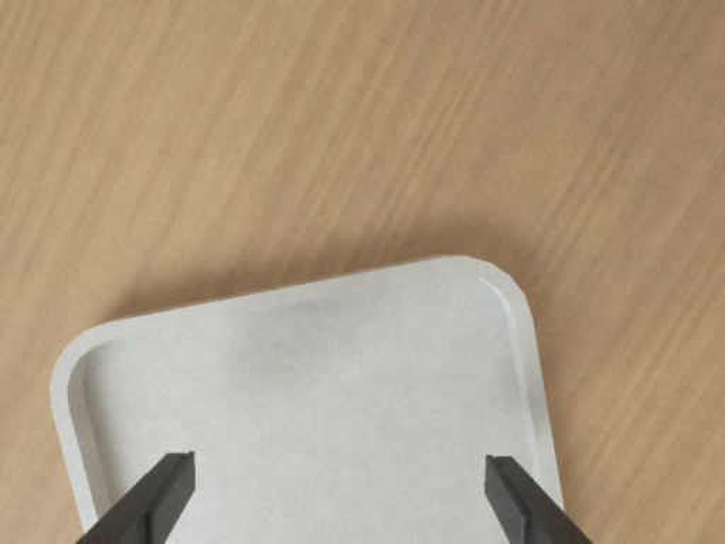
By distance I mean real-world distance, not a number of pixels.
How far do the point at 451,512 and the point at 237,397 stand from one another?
0.249 feet

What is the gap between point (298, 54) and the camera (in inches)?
5.76

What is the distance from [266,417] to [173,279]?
0.051 m

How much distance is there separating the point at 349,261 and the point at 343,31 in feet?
0.220

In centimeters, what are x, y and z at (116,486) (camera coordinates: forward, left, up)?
(15.6, 7.7, -6.7)

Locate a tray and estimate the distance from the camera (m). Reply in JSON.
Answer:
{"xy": [316, 407], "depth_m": 0.153}

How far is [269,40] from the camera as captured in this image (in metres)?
0.146

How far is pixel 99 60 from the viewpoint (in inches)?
5.76

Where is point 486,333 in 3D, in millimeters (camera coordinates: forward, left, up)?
(151, -38, -19)

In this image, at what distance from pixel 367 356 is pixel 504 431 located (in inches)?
1.91

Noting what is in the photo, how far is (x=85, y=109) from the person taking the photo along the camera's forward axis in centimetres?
14.8

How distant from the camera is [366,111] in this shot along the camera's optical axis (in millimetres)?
148

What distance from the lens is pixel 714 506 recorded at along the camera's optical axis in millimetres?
160

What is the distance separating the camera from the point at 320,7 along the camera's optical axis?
14.5 cm

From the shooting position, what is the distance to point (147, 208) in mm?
151
